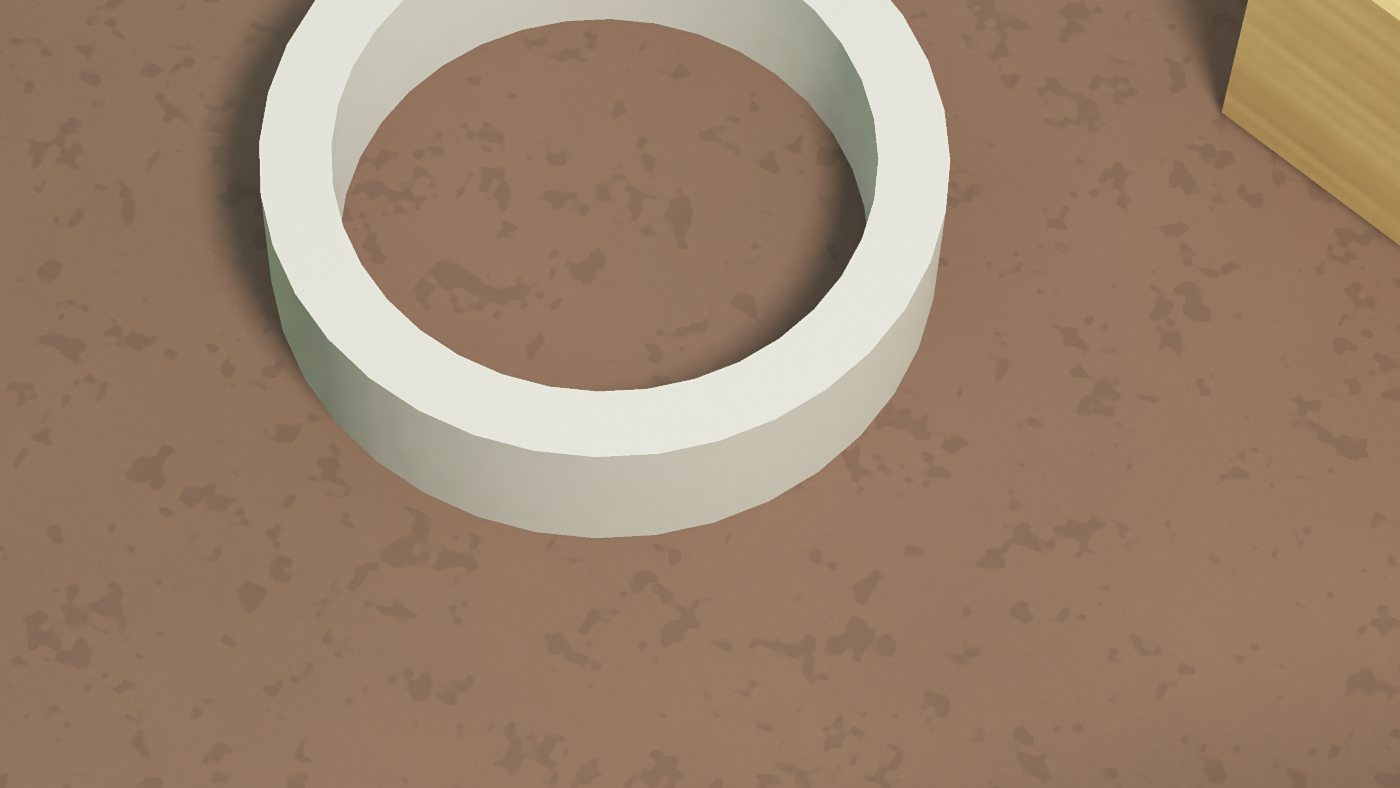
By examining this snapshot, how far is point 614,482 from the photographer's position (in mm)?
600

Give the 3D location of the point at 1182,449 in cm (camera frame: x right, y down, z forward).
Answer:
(6.8, 0.8, 62.4)

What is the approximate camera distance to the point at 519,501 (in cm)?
60.8

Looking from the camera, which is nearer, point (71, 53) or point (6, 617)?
point (6, 617)

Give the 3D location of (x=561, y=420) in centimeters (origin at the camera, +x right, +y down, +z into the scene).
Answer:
(-1.9, 0.4, 59.6)

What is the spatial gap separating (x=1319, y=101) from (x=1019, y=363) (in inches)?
2.22

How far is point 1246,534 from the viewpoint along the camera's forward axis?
2.025ft

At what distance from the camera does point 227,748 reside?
1.962 feet

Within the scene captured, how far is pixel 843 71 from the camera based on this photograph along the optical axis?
631 millimetres

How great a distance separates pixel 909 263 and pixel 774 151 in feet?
0.145

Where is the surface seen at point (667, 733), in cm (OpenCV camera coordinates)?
(-0.4, 4.6, 60.1)

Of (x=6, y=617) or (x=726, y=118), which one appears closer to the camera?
(x=6, y=617)

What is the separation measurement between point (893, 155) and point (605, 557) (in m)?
0.069

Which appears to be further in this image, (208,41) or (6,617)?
(208,41)

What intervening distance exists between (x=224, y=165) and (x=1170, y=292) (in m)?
0.138

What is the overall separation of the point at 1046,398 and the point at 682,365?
52 millimetres

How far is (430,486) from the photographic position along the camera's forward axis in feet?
2.017

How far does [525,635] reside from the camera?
1.992ft

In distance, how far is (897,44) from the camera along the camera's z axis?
0.626 metres

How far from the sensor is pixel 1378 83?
2.015 ft

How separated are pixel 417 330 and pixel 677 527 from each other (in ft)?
0.151
